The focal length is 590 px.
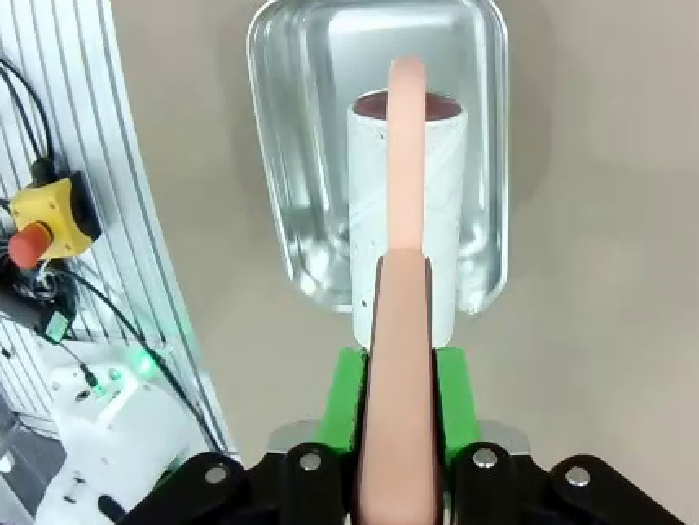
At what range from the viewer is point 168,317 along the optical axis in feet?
2.20

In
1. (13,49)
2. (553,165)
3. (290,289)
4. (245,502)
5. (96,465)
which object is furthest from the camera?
(96,465)

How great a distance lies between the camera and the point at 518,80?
12.26 inches

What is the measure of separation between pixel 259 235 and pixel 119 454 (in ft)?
1.32

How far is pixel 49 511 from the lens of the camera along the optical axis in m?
0.57

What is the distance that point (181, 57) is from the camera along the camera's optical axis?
1.148 feet

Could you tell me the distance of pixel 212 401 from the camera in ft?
2.37

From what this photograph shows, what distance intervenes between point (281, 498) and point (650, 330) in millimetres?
352

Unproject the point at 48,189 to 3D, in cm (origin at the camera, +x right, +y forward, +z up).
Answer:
(-31.6, 56.2, 7.2)

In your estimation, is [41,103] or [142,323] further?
[142,323]

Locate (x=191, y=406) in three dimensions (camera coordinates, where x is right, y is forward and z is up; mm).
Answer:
(-205, 732, -185)

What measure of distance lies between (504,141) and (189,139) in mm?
209

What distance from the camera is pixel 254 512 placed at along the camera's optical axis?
10.1 cm

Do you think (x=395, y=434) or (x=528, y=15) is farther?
(x=528, y=15)

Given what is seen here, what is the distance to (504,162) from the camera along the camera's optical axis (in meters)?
0.29

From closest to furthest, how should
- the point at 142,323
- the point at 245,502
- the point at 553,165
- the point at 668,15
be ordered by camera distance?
1. the point at 245,502
2. the point at 668,15
3. the point at 553,165
4. the point at 142,323

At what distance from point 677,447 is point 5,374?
3.000 feet

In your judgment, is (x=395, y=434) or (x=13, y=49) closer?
(x=395, y=434)

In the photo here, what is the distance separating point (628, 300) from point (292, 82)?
25.7 centimetres

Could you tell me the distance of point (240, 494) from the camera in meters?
0.10

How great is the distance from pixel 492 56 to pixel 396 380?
0.20 metres

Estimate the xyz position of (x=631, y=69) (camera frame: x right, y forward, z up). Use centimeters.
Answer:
(15.5, 29.1, 10.7)

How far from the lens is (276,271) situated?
1.365 feet
